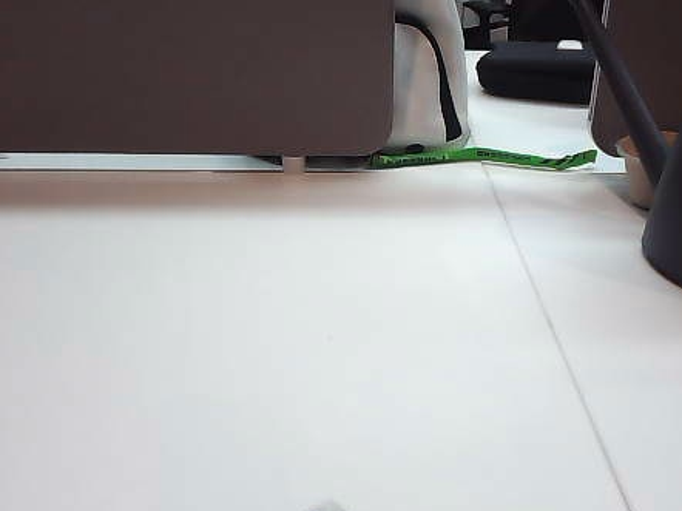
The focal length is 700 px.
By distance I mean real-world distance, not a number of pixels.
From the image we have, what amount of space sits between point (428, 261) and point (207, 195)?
24.1cm

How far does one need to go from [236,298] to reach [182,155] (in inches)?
12.75

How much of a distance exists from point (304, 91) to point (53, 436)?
1.358 ft

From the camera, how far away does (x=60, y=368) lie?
42.2cm

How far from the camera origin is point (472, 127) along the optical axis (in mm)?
882

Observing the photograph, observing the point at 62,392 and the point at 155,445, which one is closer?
the point at 155,445

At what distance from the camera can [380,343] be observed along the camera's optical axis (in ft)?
1.433

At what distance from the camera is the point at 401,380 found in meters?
0.403

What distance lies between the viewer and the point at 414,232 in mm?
590

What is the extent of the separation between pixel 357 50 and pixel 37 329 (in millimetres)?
374

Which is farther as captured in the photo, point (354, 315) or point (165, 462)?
point (354, 315)

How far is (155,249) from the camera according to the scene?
1.856ft

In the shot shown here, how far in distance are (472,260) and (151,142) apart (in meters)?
0.356

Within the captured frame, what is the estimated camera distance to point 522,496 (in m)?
0.321

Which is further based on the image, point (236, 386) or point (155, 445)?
point (236, 386)

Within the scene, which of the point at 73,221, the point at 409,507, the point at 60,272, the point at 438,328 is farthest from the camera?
the point at 73,221

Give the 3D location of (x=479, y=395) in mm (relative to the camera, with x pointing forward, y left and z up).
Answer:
(388, -77, -78)

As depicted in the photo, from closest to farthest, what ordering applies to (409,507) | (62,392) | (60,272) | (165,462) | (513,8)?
1. (409,507)
2. (165,462)
3. (62,392)
4. (60,272)
5. (513,8)

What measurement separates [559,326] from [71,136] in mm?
510

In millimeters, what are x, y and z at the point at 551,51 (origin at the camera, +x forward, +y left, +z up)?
(1091, -334, 324)

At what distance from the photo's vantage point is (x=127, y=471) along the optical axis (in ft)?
1.127

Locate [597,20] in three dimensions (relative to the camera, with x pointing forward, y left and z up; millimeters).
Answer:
(614, -230, 211)

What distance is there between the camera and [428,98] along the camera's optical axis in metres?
0.744
